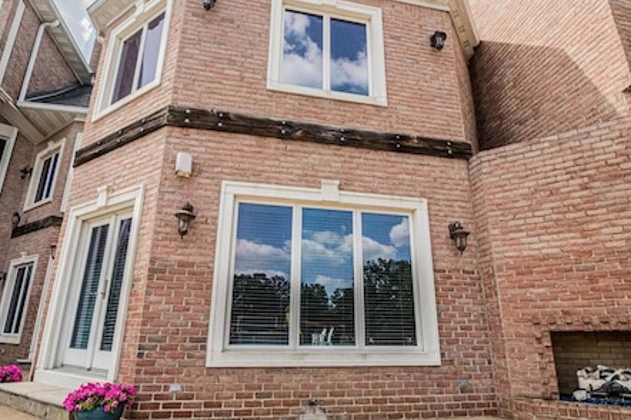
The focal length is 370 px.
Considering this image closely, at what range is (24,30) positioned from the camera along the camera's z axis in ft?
31.7

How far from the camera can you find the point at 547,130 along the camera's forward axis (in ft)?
19.2

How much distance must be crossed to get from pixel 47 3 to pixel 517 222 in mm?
12413

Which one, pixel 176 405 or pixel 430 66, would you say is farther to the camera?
pixel 430 66

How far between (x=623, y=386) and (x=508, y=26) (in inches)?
233

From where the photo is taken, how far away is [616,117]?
4.72 m

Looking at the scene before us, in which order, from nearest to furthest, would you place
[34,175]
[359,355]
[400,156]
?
[359,355], [400,156], [34,175]

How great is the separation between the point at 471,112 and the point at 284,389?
5530 millimetres

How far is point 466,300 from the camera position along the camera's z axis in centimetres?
474

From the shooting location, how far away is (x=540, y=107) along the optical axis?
20.0 ft

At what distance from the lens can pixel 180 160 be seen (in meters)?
4.39

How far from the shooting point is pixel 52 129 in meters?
10.3

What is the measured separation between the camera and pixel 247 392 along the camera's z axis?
3857 mm

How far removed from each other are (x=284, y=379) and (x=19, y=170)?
1094 cm

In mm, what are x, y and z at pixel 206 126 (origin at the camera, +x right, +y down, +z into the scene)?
(-1383, -1036, 4681)

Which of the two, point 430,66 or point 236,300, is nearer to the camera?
point 236,300

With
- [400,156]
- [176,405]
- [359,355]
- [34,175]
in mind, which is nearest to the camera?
[176,405]

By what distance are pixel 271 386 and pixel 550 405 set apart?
2829mm

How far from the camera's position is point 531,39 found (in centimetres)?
645

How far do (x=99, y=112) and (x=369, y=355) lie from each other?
5.39 meters

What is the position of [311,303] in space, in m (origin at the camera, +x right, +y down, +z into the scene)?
(-0.06, 1.13, 4.44)

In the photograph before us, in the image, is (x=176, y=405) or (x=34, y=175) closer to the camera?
(x=176, y=405)

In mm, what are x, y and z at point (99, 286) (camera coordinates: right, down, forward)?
(-2803, 993, 4655)
